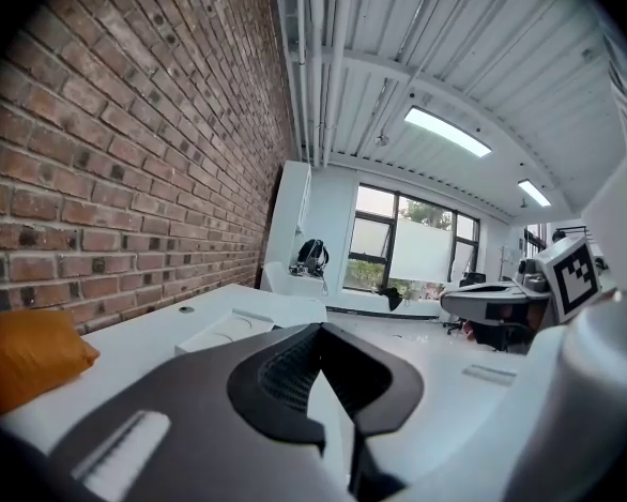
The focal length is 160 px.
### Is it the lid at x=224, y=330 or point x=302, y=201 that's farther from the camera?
Point x=302, y=201.

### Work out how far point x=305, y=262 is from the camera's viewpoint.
182 centimeters.

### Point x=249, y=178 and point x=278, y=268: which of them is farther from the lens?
Point x=278, y=268.

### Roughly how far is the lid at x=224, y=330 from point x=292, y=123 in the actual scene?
210 centimeters.

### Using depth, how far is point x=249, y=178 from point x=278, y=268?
72 centimeters.

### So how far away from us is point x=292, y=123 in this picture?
160 centimeters.

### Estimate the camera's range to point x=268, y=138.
110 centimeters.

